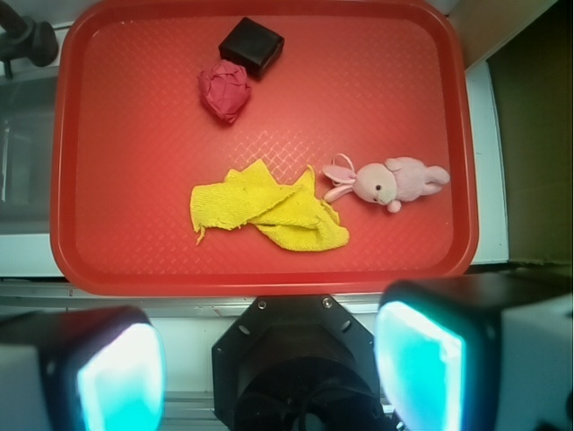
Query: Find the distance between the surface at [437, 136] and the bunny seen at [388, 180]. Answer in centimetres.
Result: 8.7 centimeters
Query: Checking: how far is the surface at [314, 220] from my camera right now, in centimetres?
Result: 27.1 centimeters
Query: Depth to the bunny seen at [388, 180], please. Answer in centimetres.
Result: 26.5 centimeters
Query: The box seen at [252, 46] is less than 20 centimeters from camera, true? Return a boolean.
Result: False
Query: How far back from the lens is the wad seen at [225, 87], in centimetres?
Result: 27.1 centimeters
Query: What distance is there between the cloth seen at [268, 212] and the surface at [169, 412], in centimetres?
Result: 22.1 centimeters
